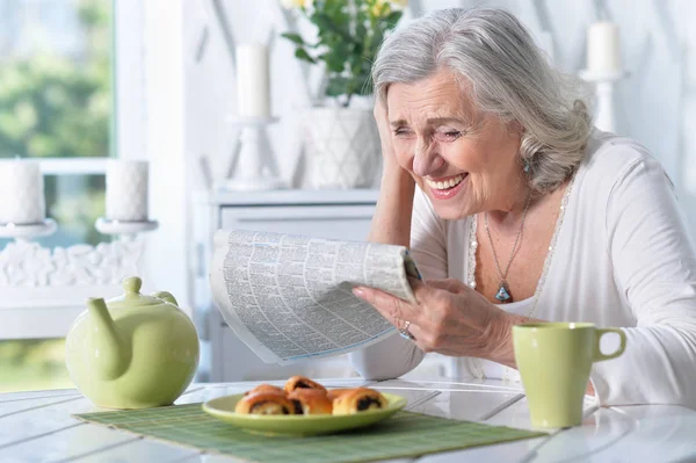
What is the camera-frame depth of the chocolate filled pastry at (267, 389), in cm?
186.9
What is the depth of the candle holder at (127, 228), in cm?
325.9
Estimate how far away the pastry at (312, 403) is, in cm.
185.1
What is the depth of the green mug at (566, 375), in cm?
187.2
